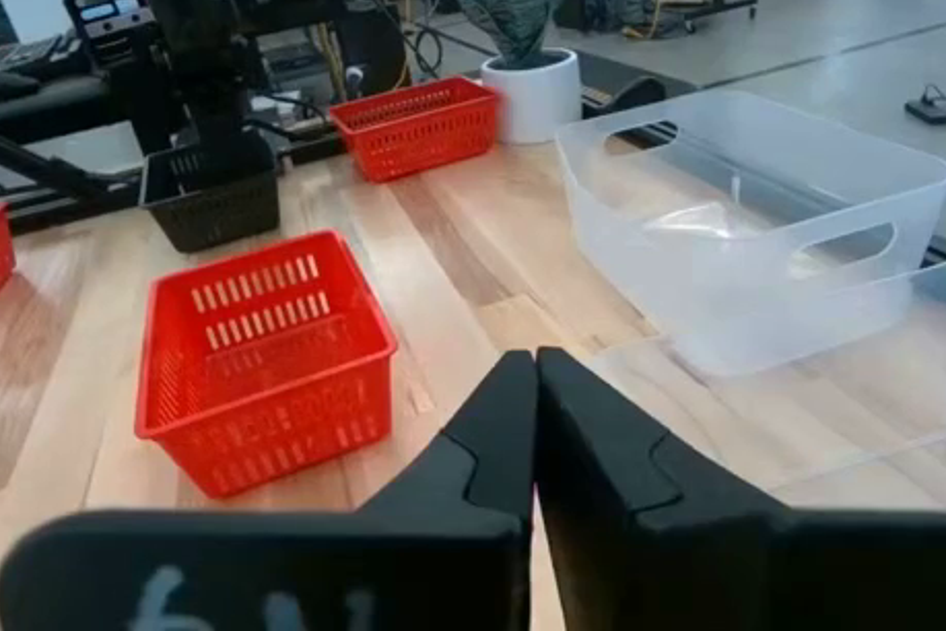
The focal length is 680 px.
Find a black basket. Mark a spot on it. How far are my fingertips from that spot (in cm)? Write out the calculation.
Where the fingertips would meet: pixel (536, 378), depth ≈ 10.9 cm
Black basket: pixel (198, 196), depth ≈ 54.8 cm
Forward = object depth - fingertip depth = 54.8 - 10.9 = 43.9 cm
Right of the fingertips ≈ -23.3 cm
Down from the fingertips ≈ -7.3 cm
Distance = √(forward² + right² + down²) = √(43.9² + (-23.3)² + (-7.3)²) = 50.2 cm
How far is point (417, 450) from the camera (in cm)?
32.3
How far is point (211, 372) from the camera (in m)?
0.39
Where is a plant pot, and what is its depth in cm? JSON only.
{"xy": [541, 91], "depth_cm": 65.7}
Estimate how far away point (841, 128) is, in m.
0.38
